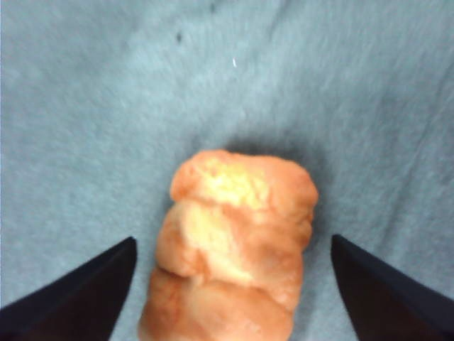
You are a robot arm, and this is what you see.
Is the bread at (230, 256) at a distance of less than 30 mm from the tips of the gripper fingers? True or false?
true
